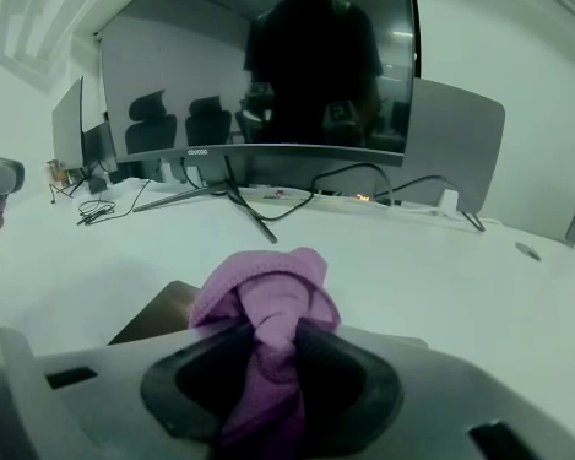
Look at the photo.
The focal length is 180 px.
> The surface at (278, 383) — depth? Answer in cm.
9.7
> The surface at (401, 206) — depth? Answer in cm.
35.1
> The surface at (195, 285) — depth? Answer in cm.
17.0
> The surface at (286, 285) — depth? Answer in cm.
10.0
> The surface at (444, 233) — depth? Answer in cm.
26.7
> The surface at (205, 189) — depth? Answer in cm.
36.5
